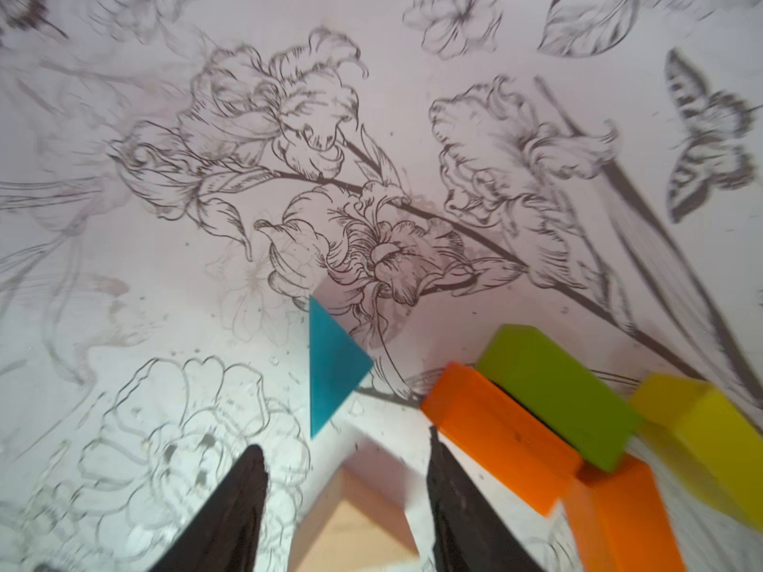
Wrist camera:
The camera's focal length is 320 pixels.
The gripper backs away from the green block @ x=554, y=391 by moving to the left.
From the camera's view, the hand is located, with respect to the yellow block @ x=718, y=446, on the left.
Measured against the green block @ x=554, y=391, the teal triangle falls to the left in the image.
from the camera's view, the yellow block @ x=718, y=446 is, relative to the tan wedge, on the right.
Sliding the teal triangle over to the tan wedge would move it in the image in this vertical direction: down.
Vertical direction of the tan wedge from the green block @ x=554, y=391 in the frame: down
